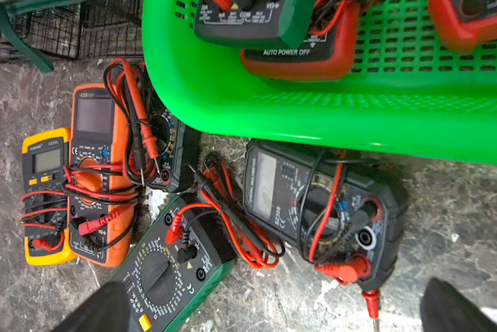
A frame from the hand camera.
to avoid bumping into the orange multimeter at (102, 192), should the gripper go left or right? Right
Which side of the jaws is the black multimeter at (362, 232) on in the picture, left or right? Right
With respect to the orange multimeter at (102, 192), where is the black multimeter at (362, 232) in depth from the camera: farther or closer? Closer
